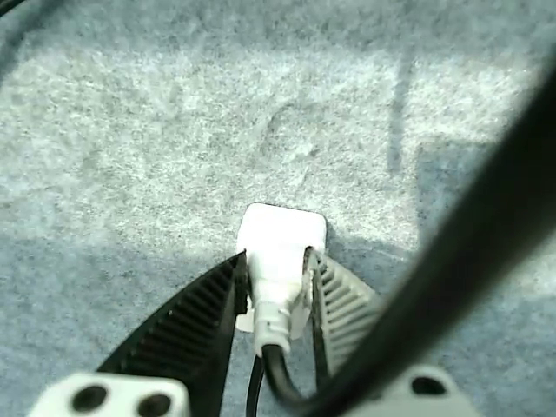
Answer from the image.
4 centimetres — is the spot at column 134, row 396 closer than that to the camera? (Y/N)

N

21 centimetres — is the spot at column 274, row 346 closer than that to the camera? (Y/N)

Y

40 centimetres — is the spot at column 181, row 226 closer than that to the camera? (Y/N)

Y

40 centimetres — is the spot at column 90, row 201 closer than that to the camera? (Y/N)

Y

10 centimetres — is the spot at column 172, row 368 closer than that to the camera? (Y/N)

Y

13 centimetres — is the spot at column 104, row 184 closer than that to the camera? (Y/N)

N

